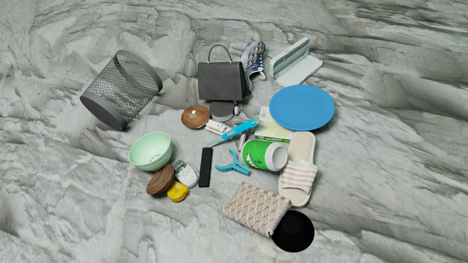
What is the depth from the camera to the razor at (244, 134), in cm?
115.8
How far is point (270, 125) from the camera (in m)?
1.16
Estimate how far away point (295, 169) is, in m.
1.02
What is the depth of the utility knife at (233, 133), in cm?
114.5
